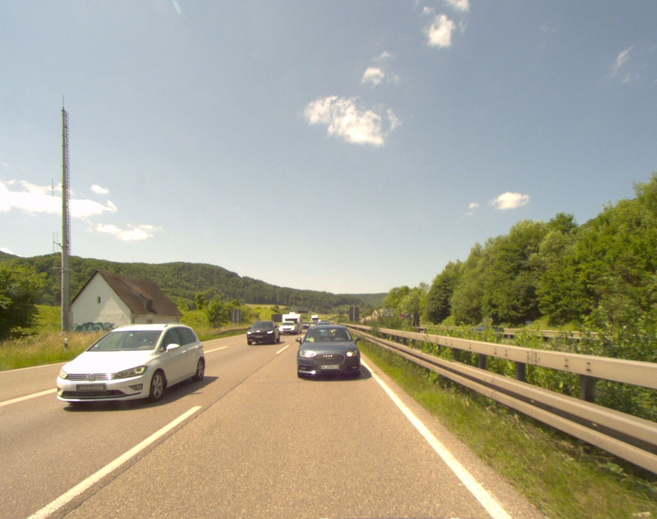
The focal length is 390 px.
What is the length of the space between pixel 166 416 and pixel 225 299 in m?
57.5

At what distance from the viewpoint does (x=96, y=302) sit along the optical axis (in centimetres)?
3763

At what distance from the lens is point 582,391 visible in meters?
3.43

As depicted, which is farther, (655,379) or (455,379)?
(455,379)

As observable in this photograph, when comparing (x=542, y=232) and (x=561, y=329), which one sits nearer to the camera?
(x=561, y=329)

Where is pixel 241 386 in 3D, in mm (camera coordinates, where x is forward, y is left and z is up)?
(9664, 2285, -3340)

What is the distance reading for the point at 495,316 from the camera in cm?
5486

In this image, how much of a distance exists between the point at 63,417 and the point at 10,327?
23.5 meters

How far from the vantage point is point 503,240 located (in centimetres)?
5527

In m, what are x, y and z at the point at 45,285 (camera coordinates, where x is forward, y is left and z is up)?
(28.70, 21.12, -2.12)

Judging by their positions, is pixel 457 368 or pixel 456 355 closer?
pixel 456 355

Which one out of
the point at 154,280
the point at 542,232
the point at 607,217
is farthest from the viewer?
the point at 542,232

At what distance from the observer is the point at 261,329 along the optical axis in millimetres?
25789

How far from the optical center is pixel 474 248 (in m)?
76.3

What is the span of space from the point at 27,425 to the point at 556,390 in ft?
27.0

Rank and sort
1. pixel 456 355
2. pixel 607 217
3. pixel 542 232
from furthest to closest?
pixel 542 232
pixel 607 217
pixel 456 355

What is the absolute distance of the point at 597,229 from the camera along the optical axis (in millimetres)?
40544

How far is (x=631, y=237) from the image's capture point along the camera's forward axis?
33.9m

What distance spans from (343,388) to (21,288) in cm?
2632

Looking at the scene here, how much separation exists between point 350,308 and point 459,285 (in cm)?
3183

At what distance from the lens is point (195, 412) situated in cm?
681

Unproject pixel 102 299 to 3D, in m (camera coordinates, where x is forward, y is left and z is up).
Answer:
(37.61, 22.18, -4.13)

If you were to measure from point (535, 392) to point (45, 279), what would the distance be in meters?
35.9
